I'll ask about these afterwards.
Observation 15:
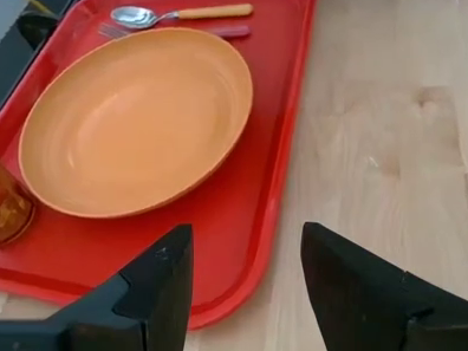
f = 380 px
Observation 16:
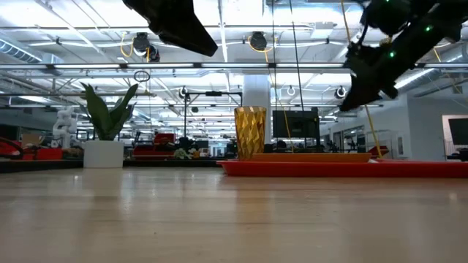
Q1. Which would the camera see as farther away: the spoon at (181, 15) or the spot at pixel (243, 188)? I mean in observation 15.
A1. spoon at (181, 15)

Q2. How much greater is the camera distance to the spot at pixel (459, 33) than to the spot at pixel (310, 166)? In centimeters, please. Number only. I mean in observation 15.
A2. 5

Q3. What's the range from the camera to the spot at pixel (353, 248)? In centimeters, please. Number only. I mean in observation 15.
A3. 9

